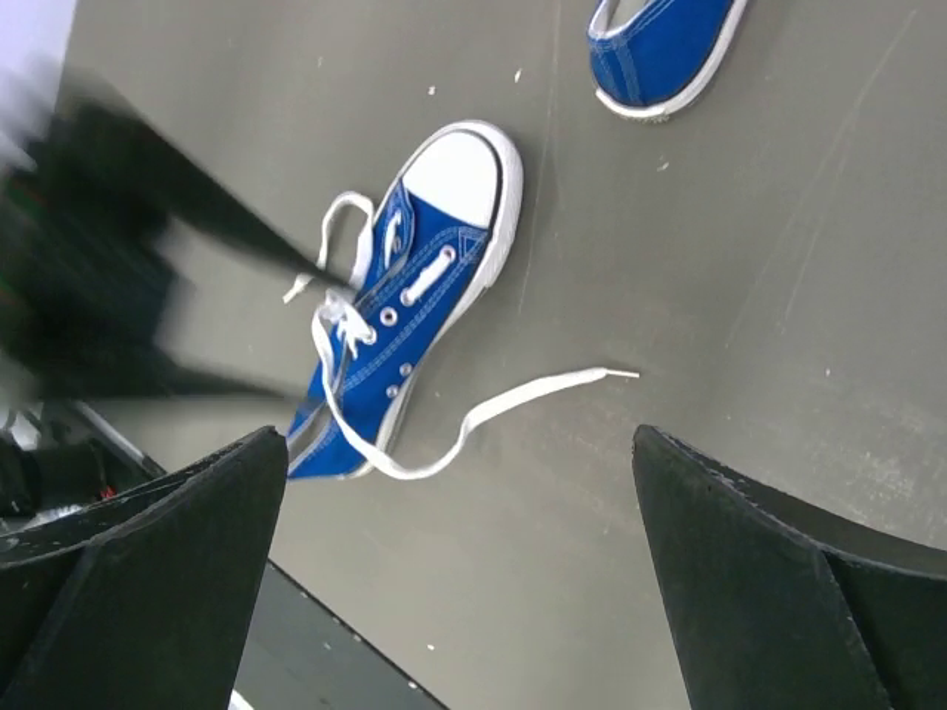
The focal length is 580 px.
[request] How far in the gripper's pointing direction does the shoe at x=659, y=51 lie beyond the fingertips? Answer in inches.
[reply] 8.2 in
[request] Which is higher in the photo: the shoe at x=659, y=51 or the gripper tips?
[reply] the shoe at x=659, y=51
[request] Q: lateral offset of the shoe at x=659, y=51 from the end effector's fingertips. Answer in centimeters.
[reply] 9.3 cm right
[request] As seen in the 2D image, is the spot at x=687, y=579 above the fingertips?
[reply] no
